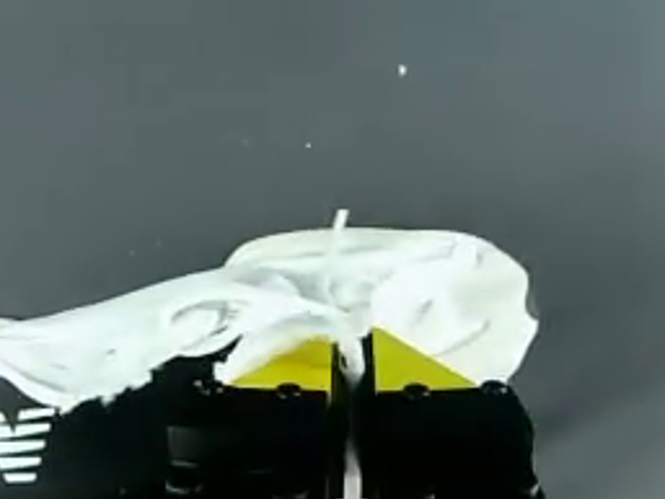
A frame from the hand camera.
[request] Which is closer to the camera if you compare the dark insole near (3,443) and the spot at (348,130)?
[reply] dark insole near (3,443)
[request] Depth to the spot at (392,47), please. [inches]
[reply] 10.0
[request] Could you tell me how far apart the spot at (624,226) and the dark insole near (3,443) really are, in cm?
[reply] 32.6
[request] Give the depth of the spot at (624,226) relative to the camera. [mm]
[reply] 288
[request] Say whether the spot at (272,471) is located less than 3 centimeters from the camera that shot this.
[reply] no
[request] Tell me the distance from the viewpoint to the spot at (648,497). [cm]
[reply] 29.5
